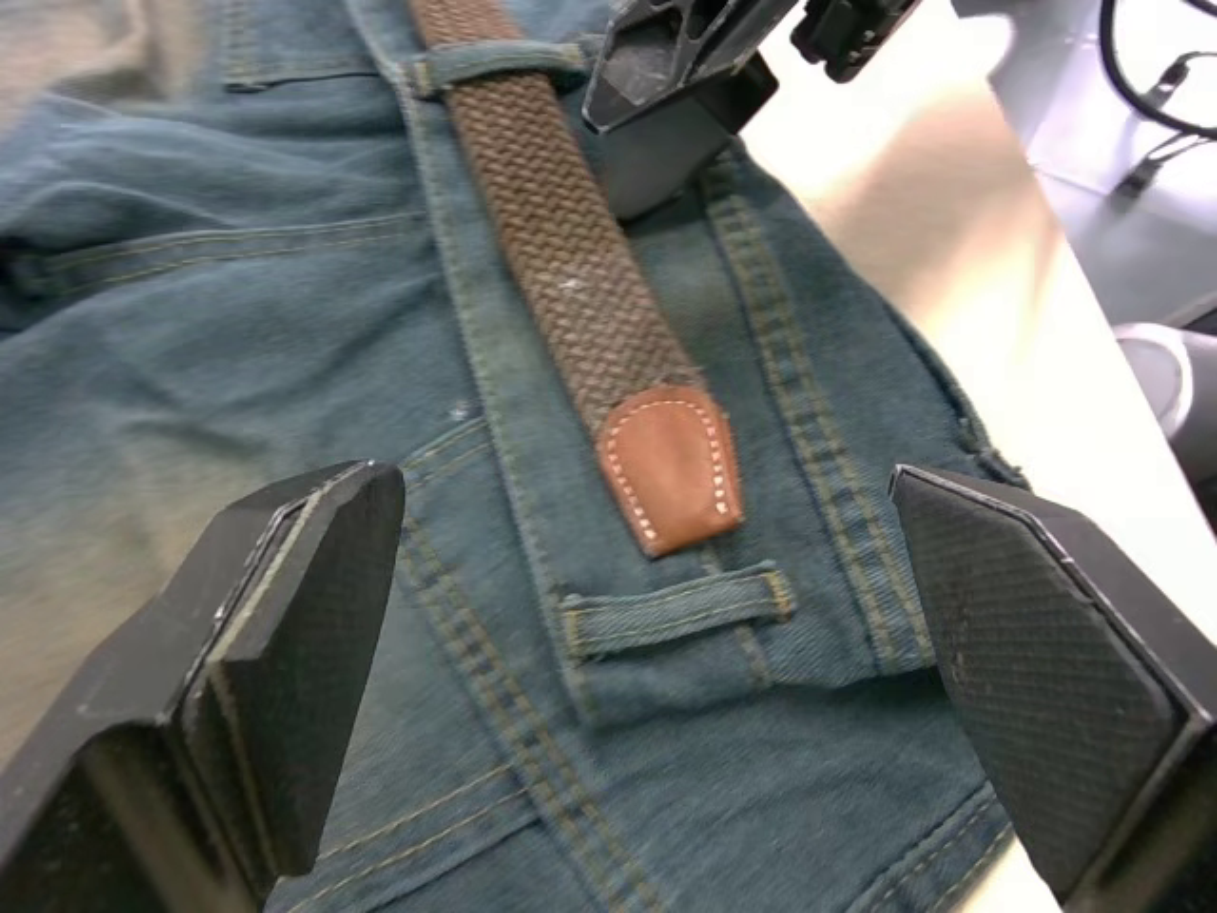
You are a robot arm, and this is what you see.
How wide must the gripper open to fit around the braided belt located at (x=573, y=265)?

It's about 2.9 centimetres across.

